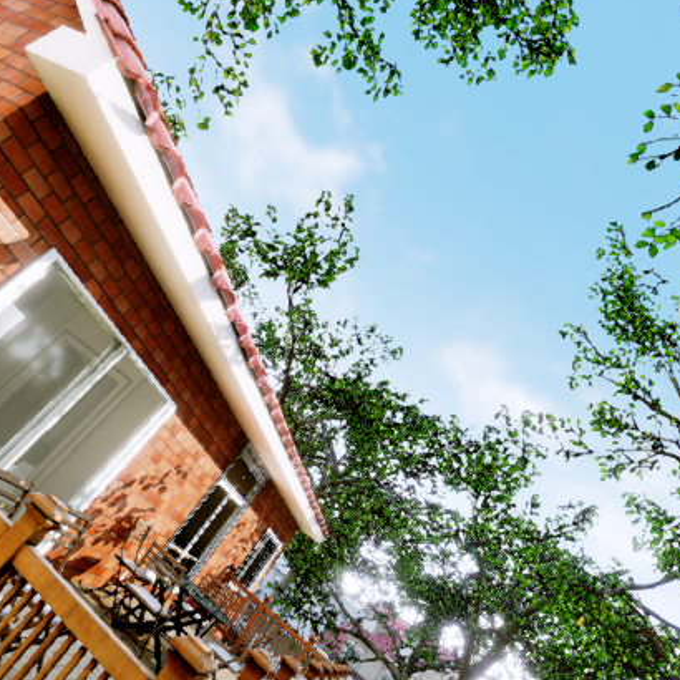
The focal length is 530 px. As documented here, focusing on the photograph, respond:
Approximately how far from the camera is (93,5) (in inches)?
127

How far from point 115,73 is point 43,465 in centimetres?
718

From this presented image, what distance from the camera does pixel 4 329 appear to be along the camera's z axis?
1390 cm

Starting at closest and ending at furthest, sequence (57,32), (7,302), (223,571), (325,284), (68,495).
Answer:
(57,32) → (7,302) → (68,495) → (223,571) → (325,284)

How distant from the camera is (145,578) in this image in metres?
6.78

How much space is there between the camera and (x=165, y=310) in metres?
5.43

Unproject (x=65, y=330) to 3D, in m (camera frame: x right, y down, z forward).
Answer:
(-5.00, -0.21, 9.60)

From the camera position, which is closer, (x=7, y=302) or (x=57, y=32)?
(x=57, y=32)

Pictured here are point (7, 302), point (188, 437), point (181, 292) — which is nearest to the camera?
point (7, 302)

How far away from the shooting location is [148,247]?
14.7 ft

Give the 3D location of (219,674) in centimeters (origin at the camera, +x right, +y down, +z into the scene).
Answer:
(-176, 478, 828)

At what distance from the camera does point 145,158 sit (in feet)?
11.3

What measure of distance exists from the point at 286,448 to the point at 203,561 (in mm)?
2611

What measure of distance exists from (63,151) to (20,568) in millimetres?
2795

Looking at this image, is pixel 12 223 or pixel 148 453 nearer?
pixel 12 223

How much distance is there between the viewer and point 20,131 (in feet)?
10.8

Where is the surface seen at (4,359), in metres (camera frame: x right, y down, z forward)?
(-5.96, 0.29, 9.40)

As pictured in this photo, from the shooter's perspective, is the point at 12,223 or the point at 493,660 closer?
the point at 12,223

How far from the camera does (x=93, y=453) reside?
8.44m

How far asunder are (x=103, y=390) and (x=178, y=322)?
7.89 metres

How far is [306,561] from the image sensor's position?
18733 millimetres

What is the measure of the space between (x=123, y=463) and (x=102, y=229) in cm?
303

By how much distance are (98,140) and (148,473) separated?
4.58 m
